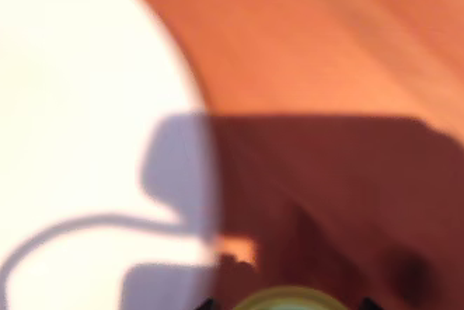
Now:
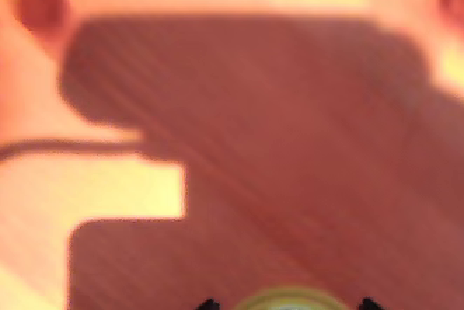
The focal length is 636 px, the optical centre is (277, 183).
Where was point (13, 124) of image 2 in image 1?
out of view
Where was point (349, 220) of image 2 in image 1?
out of view
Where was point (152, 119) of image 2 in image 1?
out of view
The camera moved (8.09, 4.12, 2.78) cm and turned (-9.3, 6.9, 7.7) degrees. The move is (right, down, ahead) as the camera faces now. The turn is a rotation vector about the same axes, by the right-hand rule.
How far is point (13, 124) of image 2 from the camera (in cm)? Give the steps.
Same point in image 1: out of view, so can't triangulate
Estimated depth ≈ 16.0 cm
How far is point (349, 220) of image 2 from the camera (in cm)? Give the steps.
Same point in image 1: out of view, so can't triangulate
Estimated depth ≈ 15.8 cm
